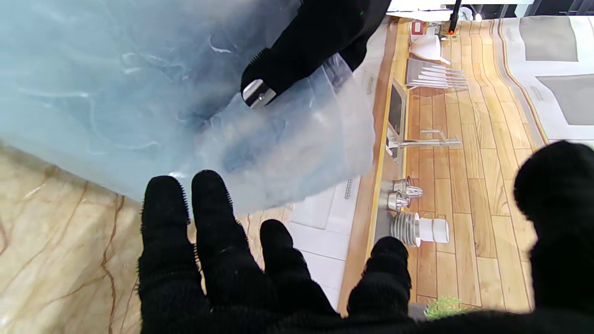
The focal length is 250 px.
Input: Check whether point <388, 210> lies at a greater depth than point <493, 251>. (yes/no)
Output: Yes.
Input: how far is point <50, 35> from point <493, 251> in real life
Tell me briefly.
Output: Around 20.7 in.
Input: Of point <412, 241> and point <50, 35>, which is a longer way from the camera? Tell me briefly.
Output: The more distant is point <412, 241>.
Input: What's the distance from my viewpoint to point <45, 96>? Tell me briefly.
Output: 4.1 in from the camera.
